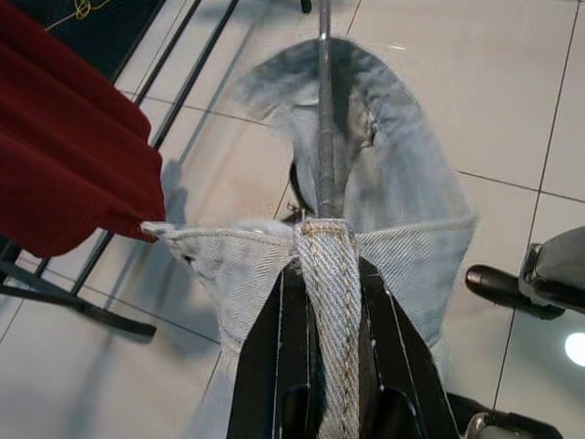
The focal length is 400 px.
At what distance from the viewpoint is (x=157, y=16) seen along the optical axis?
119.2 cm

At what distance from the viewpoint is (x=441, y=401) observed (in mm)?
65

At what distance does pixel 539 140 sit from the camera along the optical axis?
0.870 metres

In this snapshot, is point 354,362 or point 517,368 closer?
point 354,362

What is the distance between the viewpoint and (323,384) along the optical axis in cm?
7.3

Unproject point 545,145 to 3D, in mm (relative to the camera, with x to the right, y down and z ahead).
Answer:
(564, -166, 865)

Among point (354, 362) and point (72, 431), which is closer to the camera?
point (354, 362)

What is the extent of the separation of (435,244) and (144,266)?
0.922m

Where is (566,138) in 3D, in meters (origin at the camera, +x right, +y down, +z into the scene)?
(0.614, -0.182, 0.865)

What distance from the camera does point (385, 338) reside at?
0.074 meters

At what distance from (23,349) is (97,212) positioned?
2.037 ft

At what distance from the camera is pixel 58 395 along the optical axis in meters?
0.898

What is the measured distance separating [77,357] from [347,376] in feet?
3.356

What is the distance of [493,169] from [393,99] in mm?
791

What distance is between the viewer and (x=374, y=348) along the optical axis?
0.072m

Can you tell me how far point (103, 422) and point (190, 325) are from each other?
0.275 m

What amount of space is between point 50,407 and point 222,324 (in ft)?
3.238

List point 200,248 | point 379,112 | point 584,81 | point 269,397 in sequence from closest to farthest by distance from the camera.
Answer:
point 269,397 < point 200,248 < point 379,112 < point 584,81

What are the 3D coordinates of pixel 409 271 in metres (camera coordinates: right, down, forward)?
(0.037, 0.016, 0.125)

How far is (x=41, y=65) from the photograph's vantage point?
559 millimetres

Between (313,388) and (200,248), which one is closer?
(313,388)

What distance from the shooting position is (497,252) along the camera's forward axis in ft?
2.644

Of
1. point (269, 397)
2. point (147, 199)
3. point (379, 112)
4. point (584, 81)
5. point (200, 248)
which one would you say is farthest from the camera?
point (584, 81)
